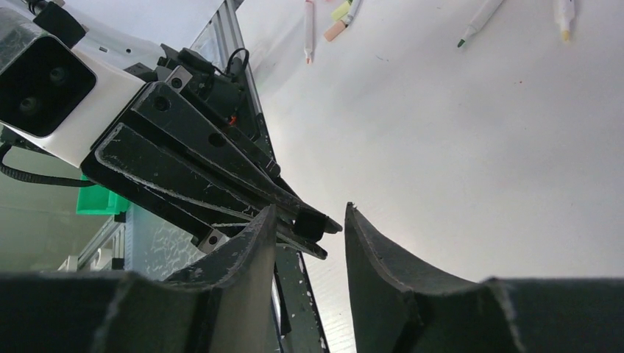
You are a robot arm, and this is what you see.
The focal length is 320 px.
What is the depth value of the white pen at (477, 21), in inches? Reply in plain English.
Estimated at 11.7 inches.
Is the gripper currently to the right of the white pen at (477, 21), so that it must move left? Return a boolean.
false
